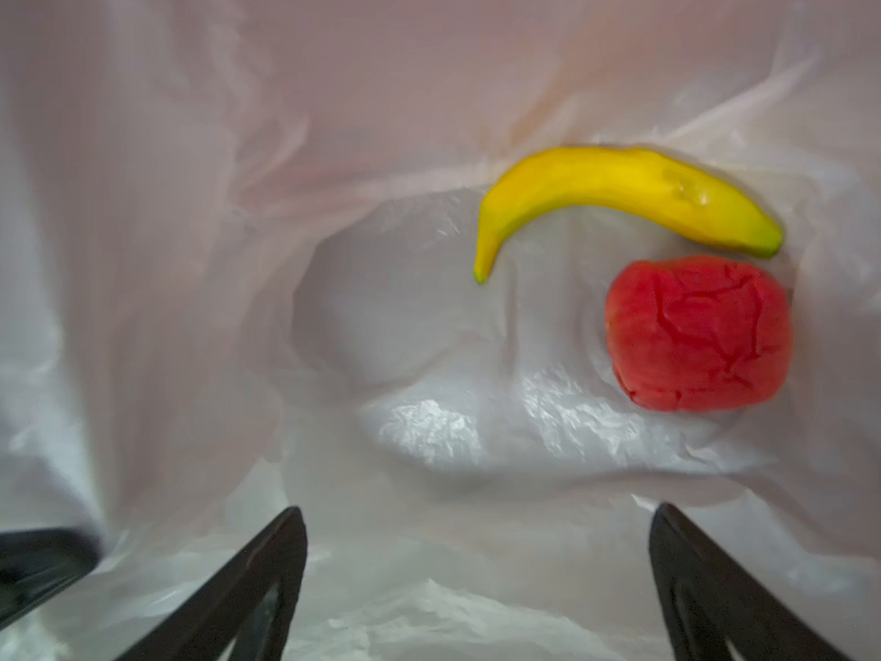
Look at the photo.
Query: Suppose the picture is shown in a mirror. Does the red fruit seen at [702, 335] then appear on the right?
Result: No
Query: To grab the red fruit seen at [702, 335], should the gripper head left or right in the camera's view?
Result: Right
